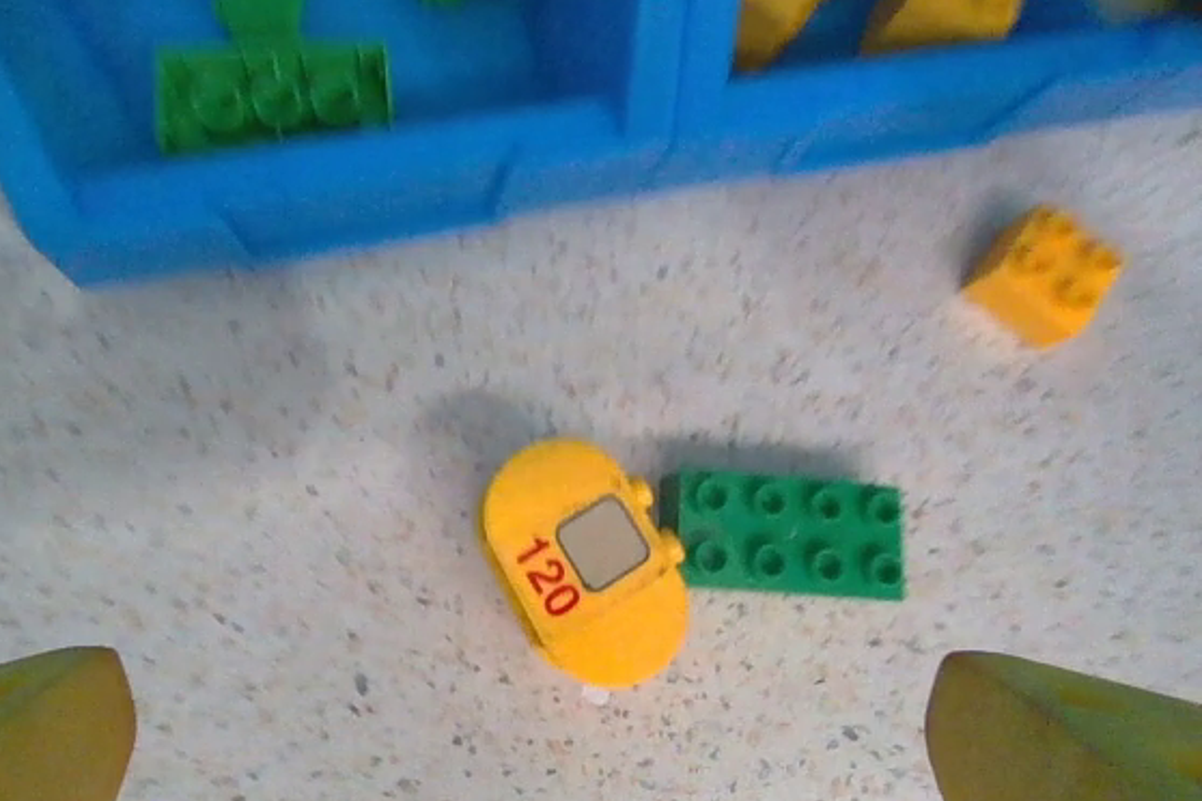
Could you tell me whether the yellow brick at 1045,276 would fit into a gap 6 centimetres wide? Yes.
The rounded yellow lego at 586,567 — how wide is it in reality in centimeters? Approximately 4.0 centimetres.
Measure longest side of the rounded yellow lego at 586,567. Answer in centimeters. Best guess, 6.3 centimetres.
